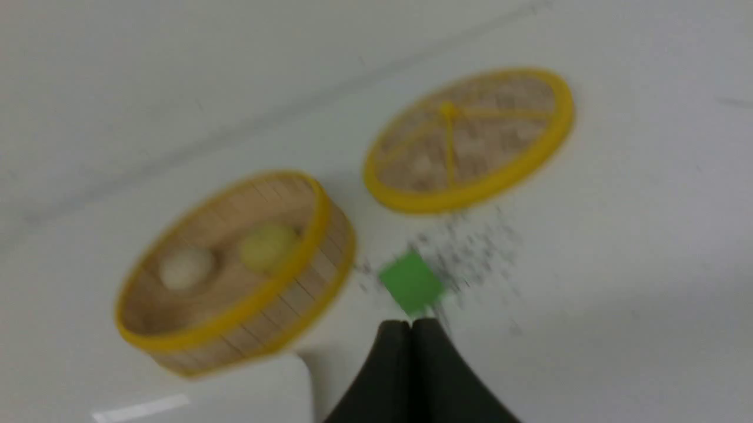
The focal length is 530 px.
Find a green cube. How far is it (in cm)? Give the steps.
Pixel: (409, 279)
Opposite edges: (395, 261), (429, 305)
Apparent span = √((429 − 395)² + (305 − 261)²) = 56 px
Physical span ≈ 4.2 cm
Depth = focal length × physical span ÷ apparent span = 530 × 4.2 ÷ 56 = 39.8 cm
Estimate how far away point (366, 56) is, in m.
0.706
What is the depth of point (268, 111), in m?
0.749
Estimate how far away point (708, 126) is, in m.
0.387
